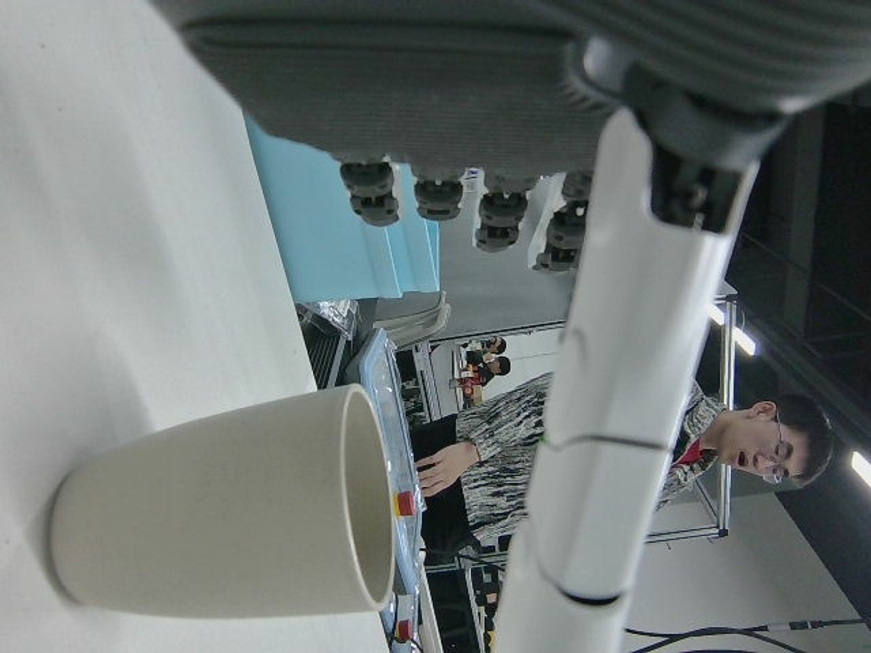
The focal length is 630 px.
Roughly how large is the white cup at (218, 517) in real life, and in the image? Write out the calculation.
Physical size: about 12.1 cm
Endpoints: (51, 541), (389, 493)
Size in pixels = sqrt((389 - 51)^2 + (541 - 493)^2) = 341 px
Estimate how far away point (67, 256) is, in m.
0.243
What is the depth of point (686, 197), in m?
0.072
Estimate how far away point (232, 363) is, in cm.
38.0
